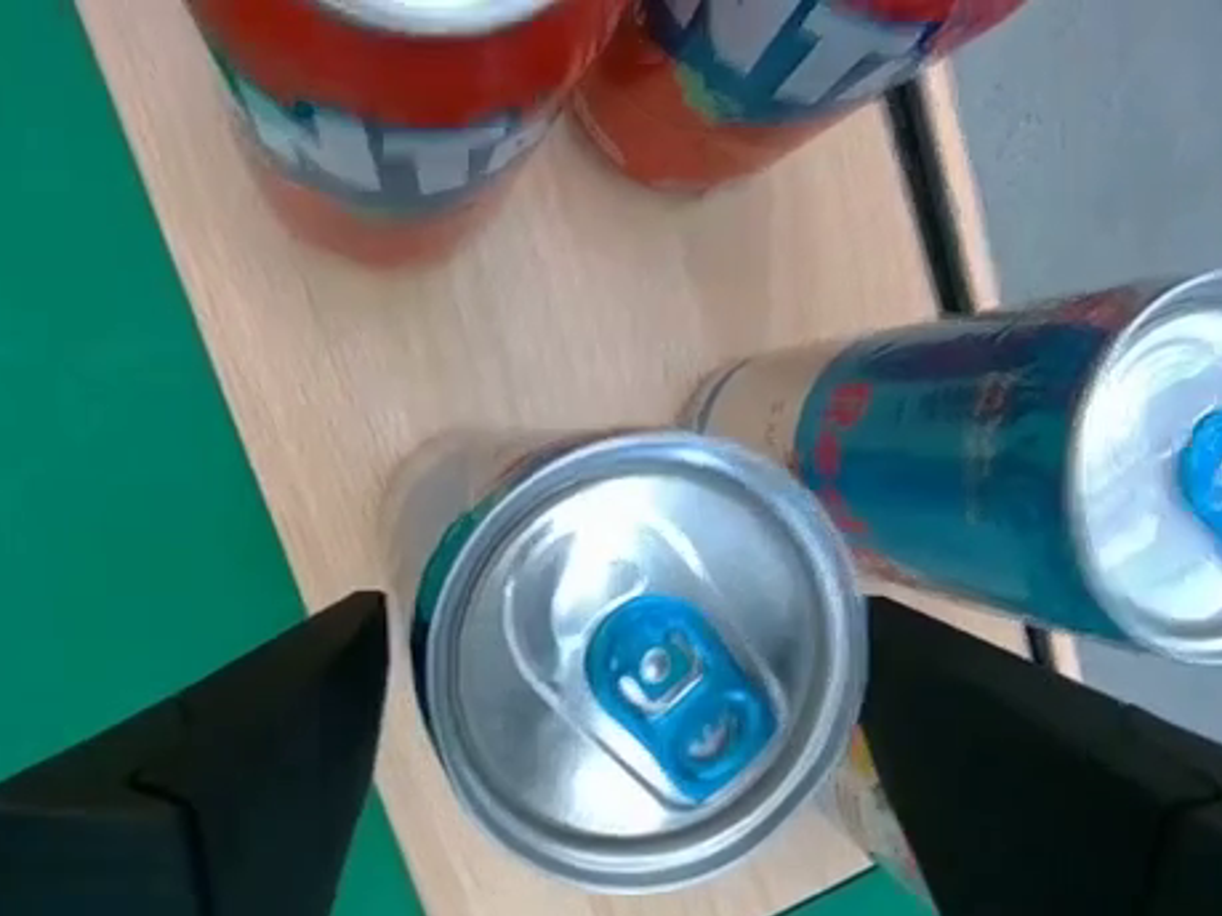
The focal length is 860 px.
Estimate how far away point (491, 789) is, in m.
0.09
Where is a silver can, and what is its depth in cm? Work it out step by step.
Pixel: (629, 608)
Opposite edges: (623, 435), (630, 890)
Span in pixels = sqrt((630 - 623)^2 + (890 - 435)^2) = 455 px
Real span ≈ 5.0 cm
Depth = focal length * real span / span in pixels = 860 * 5.0 / 455 = 9.5 cm
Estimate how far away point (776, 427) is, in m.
0.18
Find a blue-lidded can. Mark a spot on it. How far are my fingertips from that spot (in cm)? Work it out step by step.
Where the fingertips would meet: at (623, 631), depth ≈ 10.9 cm
Blue-lidded can: at (1084, 461), depth ≈ 10.8 cm
Forward = object depth - fingertip depth = 10.8 - 10.9 = -0.1 cm
Right of the fingertips ≈ 5.9 cm
Down from the fingertips ≈ -2.1 cm
Straight-line distance = sqrt(forward^2 + right^2 + down^2) = sqrt((-0.1)^2 + 5.9^2 + (-2.1)^2) = 6.3 cm
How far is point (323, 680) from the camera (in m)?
0.08
